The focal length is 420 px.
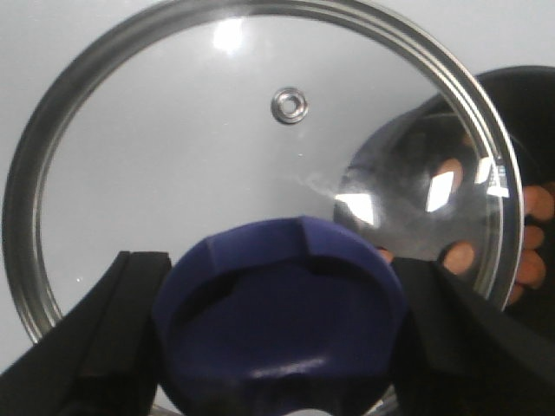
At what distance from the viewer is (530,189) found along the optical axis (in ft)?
0.989

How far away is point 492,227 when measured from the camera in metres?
0.164

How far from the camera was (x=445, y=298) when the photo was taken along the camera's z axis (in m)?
0.093

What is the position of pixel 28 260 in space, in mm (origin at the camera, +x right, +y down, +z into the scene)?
(-88, 25, 150)

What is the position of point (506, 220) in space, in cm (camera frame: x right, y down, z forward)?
(8.7, 1.2, 16.2)

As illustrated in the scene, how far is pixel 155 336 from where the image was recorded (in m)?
0.088

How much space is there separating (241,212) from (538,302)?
0.222m

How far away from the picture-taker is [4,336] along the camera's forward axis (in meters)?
0.294

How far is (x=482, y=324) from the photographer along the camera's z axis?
0.259 ft

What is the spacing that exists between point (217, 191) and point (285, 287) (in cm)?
24.5

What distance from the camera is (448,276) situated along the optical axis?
0.321ft

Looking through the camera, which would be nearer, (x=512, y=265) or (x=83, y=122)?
(x=512, y=265)

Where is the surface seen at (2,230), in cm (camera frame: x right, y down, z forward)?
(-9.5, 1.4, 14.7)

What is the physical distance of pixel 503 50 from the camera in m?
0.305

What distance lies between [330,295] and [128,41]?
0.111 m

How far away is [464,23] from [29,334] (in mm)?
315

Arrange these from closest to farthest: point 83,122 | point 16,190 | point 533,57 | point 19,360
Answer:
1. point 19,360
2. point 16,190
3. point 83,122
4. point 533,57

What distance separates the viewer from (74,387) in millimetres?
69

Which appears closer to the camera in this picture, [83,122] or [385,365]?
[385,365]

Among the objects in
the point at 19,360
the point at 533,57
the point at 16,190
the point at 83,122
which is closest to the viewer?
the point at 19,360

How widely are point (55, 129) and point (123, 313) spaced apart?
88mm

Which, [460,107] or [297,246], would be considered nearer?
[297,246]
